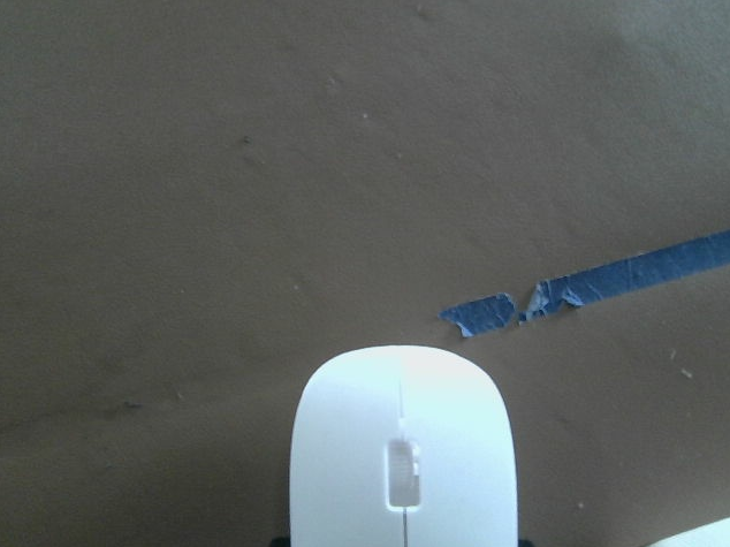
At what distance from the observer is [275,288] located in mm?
160

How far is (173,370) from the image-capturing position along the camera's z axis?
15.9 cm

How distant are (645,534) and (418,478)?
0.09 meters

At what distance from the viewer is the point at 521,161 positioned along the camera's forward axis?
16.1 cm

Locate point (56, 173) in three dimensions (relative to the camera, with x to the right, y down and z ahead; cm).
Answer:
(-9.1, -3.0, 15.9)

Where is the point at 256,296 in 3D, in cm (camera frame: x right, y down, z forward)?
(-3.2, 0.7, 16.0)

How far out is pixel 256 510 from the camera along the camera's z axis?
6.28 inches

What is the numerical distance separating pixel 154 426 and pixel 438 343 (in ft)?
0.29

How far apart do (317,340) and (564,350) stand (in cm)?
7.5

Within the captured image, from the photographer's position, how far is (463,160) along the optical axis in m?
0.16

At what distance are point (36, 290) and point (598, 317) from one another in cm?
16.8

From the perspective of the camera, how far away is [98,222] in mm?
159

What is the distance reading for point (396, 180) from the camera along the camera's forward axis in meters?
0.16

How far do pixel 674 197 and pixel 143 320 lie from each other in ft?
0.54

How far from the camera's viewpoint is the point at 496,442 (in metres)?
0.13

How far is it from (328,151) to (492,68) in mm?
55

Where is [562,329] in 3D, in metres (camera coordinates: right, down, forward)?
(0.059, 0.017, 0.161)

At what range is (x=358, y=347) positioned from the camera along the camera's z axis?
6.31 inches
